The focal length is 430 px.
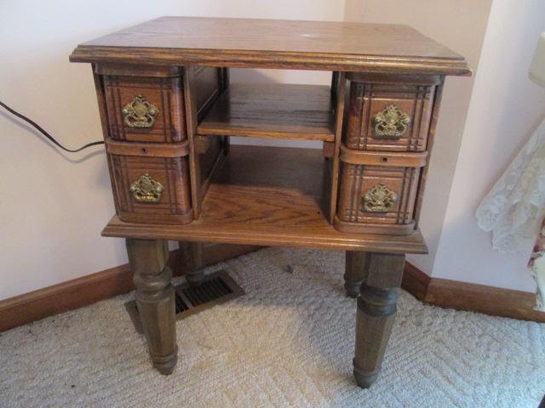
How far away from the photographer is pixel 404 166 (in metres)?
0.67

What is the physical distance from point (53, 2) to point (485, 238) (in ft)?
3.73

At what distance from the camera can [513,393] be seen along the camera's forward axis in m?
0.93

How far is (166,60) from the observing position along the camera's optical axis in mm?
613

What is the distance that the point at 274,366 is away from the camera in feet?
3.23

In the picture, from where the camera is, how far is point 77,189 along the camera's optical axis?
1.06 meters

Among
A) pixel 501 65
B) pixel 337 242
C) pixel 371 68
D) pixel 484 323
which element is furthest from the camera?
pixel 484 323

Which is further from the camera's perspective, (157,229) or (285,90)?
(285,90)

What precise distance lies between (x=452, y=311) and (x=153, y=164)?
90cm

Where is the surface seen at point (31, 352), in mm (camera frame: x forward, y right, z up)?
(1014, -562, -347)

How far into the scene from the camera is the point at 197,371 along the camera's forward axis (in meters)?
0.97

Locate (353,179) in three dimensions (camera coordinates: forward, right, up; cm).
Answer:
(70, 13, 4)

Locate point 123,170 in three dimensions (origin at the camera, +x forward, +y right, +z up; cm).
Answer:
(71, -24, 6)

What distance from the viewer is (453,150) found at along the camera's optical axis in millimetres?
1042

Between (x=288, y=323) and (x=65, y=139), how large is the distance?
70cm

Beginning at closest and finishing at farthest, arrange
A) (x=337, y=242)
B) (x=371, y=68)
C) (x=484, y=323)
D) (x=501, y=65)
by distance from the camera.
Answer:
1. (x=371, y=68)
2. (x=337, y=242)
3. (x=501, y=65)
4. (x=484, y=323)

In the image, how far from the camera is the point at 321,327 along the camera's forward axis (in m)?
1.10

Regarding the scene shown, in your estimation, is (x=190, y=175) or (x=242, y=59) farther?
(x=190, y=175)

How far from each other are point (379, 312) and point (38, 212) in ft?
2.65

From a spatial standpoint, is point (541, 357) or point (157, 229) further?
point (541, 357)

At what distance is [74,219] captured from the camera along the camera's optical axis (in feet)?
3.57

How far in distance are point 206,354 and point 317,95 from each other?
65 centimetres

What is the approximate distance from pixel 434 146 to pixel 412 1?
365 mm
